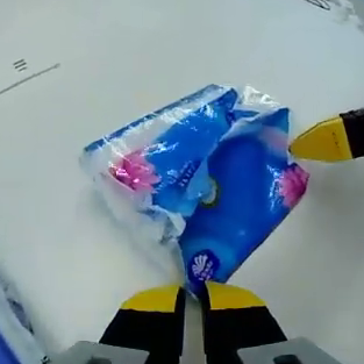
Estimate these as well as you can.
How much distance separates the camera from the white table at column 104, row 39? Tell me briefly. It's 9.8 inches away.
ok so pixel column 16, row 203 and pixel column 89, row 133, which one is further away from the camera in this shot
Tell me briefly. Pixel column 89, row 133.
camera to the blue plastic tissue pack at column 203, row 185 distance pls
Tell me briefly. Maybe 5.4 inches.
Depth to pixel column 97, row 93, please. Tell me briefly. 7.7 inches.
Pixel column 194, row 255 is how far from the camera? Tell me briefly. 5.1 inches or so.
